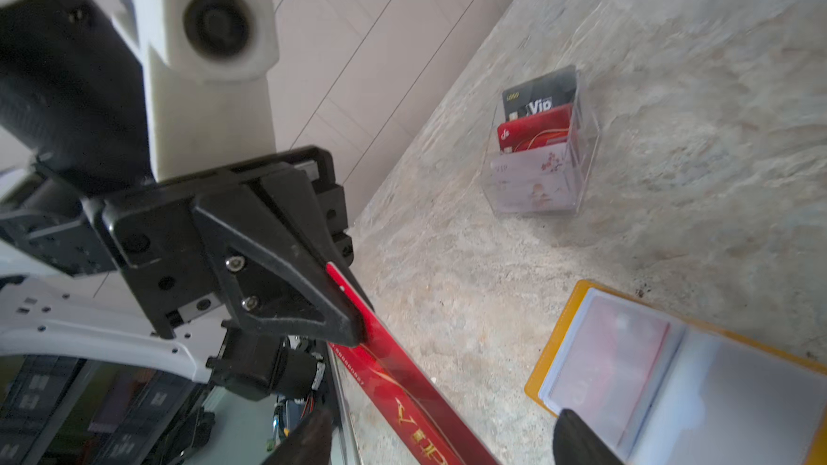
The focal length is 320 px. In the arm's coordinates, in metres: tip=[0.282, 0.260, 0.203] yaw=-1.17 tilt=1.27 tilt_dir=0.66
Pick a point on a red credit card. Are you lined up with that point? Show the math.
Red credit card: pixel (415, 397)
Spot straight below the gripper: (464, 438)
Error right in the image ≈ -0.014 m
Error up in the image ≈ 0.013 m
Image right, in the arm's axes = (cos(yaw), sin(yaw)) = (cos(-1.17), sin(-1.17)) = (0.390, -0.921)
Image up, in the arm's axes = (-sin(yaw), cos(yaw)) = (0.921, 0.390)
Move = error right × image right + error up × image up = -0.014 × (0.390, -0.921) + 0.013 × (0.921, 0.390) = (0.007, 0.018) m
Goal = tip + move = (0.282, 0.260) + (0.007, 0.018) = (0.289, 0.278) m
Distance to move = √(0.007² + 0.018²) = 0.019 m
Lined up (within 0.02 m)? 0.019 < 0.02, so yes
